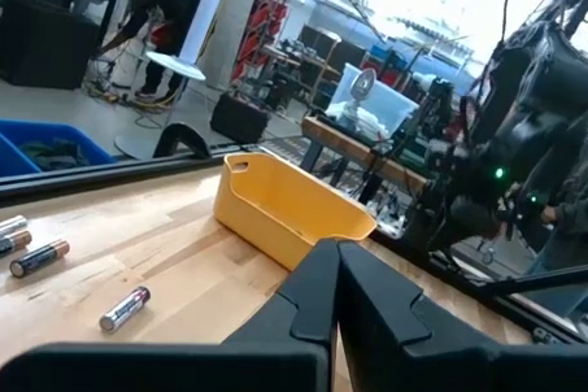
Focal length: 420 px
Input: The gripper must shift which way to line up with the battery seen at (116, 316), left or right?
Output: Left.
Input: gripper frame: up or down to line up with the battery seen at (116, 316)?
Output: Down.
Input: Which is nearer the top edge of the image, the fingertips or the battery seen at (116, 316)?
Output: The fingertips.
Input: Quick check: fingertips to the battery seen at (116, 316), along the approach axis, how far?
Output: About 16.1 cm.
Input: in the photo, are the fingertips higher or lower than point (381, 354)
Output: Higher.
